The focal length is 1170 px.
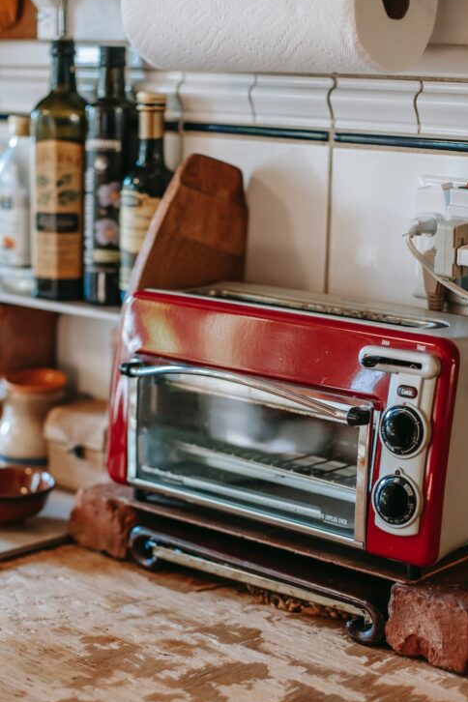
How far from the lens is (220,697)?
1.15 meters

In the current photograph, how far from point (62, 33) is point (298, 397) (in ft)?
2.74

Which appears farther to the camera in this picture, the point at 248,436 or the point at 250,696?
the point at 248,436

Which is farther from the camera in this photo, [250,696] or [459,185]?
[459,185]

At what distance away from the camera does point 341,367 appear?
4.18ft

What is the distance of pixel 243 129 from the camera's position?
5.49ft

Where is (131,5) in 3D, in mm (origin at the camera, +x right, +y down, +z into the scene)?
(-130, -435, 1480)

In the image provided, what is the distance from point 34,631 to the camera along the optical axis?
1.29m

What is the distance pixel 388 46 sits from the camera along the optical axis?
4.32 feet

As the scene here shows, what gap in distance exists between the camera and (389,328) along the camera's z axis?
4.17 feet

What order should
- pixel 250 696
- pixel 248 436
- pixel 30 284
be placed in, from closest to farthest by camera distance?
pixel 250 696 → pixel 248 436 → pixel 30 284

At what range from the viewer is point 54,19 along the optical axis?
6.05 ft

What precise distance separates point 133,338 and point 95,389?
0.46 m

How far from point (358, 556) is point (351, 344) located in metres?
0.25

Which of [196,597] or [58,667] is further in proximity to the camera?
[196,597]

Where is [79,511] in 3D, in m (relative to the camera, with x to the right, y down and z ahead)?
(-0.21, 0.22, 1.57)

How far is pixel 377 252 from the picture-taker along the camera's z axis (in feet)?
5.07

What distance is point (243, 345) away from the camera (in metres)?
1.36

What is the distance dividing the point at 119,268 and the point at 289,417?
0.49 meters

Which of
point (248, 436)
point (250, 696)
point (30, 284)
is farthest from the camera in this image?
point (30, 284)

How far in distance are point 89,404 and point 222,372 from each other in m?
0.53

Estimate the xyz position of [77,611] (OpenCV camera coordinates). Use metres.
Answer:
(-0.18, 0.31, 1.36)

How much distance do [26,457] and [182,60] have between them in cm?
69
